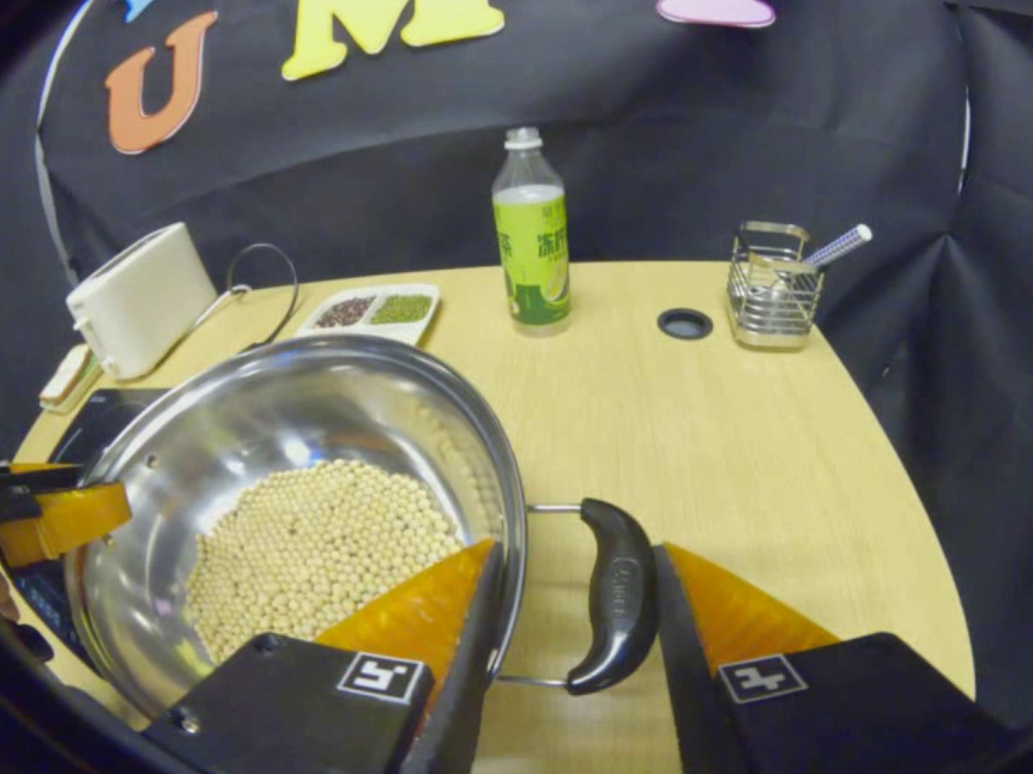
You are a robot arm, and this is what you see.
Do you know how wide the green bottle is? Reply in plain English.
Answer:
The width of the green bottle is 6.0 centimeters.
